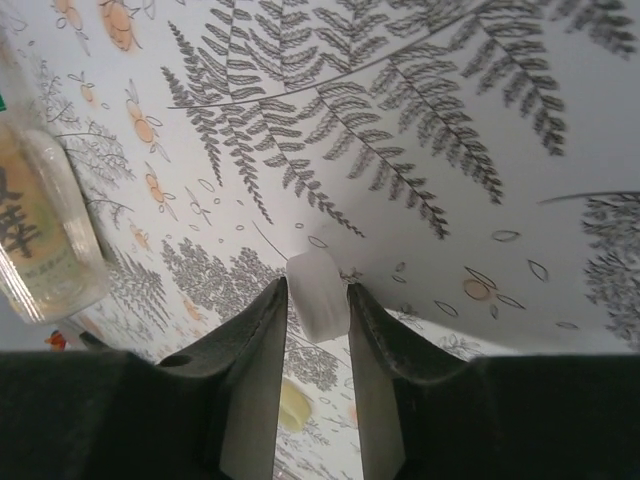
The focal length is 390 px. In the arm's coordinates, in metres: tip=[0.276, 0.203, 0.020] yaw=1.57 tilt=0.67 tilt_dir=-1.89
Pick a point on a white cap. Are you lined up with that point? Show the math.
White cap: pixel (318, 288)
Spot straight below the gripper: (317, 289)
Offset right in the picture ≈ 0.005 m
Offset up in the picture ≈ 0.007 m
Picture right, in the arm's axes = (cos(yaw), sin(yaw)) = (cos(1.57), sin(1.57)) = (0.001, 1.000)
Picture up, in the arm's axes = (-sin(yaw), cos(yaw)) = (-1.000, 0.001)
Move = offset right · picture right + offset up · picture up = 0.005 · (0.001, 1.000) + 0.007 · (-1.000, 0.001) = (-0.007, 0.005) m
Target = tip + move = (0.276, 0.203) + (-0.007, 0.005) = (0.269, 0.208) m
Length of the move = √((-0.007)² + 0.005²) = 0.009 m
Lined up (within 0.02 m)? 0.009 < 0.02, so yes
